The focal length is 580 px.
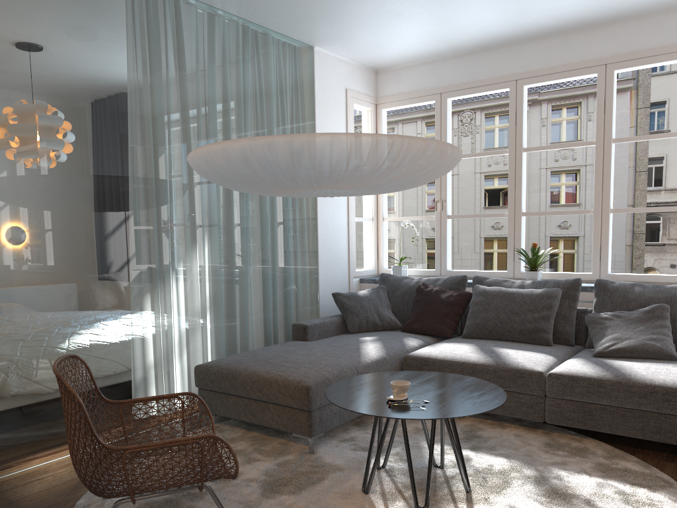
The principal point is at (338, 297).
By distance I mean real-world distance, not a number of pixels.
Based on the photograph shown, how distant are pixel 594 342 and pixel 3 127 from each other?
11.9 ft

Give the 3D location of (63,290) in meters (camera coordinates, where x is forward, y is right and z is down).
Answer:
(3.24, -1.52, -0.04)

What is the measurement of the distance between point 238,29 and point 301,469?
10.2 ft

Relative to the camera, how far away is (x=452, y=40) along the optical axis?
477 centimetres

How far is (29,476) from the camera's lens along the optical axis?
303 centimetres

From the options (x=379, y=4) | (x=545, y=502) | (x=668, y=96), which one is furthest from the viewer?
(x=668, y=96)

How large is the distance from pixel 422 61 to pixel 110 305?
11.7ft

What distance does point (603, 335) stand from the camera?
3.74 meters

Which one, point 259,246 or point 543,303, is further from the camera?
point 259,246

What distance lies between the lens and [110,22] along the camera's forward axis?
3393 mm

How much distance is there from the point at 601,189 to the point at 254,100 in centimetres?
275

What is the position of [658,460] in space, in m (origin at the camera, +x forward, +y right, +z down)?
(3.10, 1.69, 0.86)

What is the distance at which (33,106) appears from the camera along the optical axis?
306 cm

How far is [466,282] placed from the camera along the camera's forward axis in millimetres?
4677

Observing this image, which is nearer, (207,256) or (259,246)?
(207,256)

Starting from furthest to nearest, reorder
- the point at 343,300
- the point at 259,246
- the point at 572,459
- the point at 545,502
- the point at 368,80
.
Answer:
the point at 368,80
the point at 343,300
the point at 259,246
the point at 572,459
the point at 545,502

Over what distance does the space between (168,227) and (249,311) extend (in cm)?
94

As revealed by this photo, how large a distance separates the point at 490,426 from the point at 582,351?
83cm

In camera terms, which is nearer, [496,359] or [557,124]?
[496,359]

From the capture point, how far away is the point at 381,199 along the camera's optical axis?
5724 mm

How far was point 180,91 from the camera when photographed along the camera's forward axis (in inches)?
150

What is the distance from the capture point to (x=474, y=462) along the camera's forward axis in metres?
3.09

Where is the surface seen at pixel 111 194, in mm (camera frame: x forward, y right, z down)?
(3449, -1340, -608)
